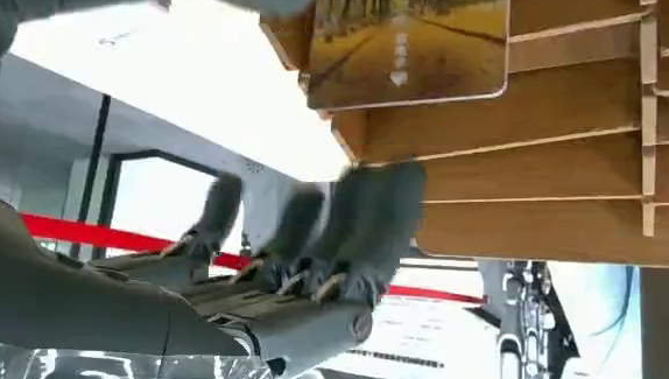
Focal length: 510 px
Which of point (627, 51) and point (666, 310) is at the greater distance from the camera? It would be point (666, 310).
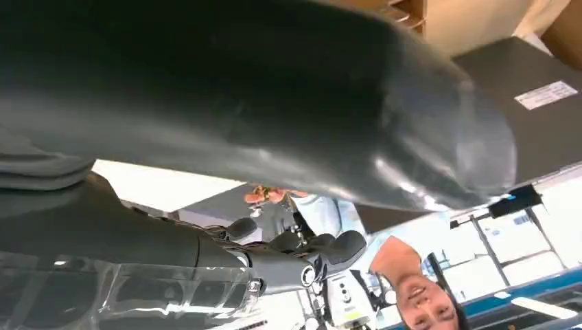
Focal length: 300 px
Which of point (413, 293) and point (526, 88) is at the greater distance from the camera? It would be point (413, 293).
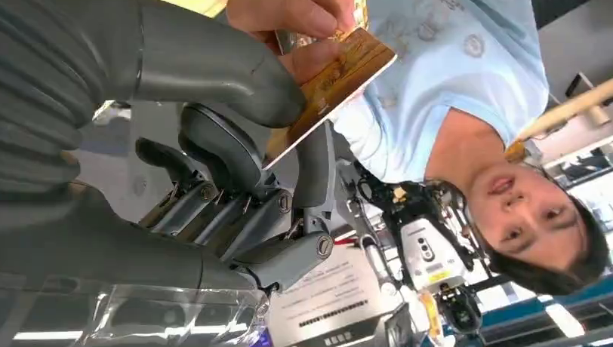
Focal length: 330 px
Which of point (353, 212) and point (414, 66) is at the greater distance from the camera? It would be point (353, 212).
